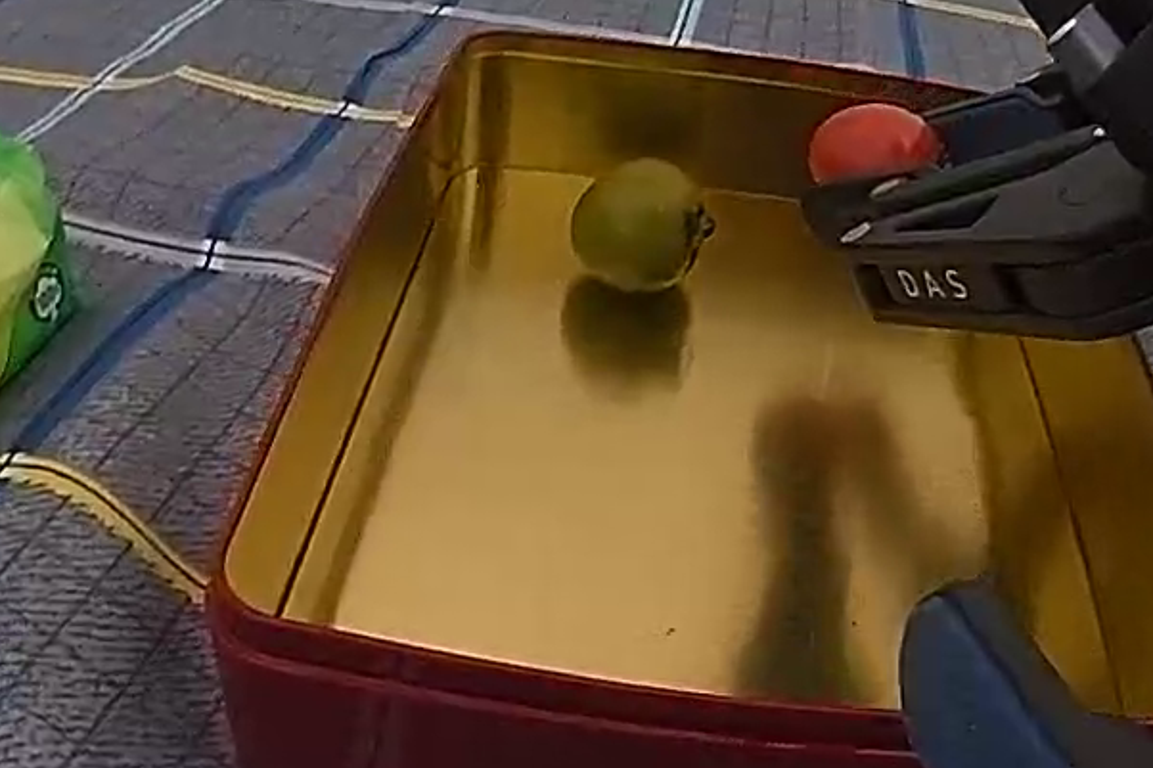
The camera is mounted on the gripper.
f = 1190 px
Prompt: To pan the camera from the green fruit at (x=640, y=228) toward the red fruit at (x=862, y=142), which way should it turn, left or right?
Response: right

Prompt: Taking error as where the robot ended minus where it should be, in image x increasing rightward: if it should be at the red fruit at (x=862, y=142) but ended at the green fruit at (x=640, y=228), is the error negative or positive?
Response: negative

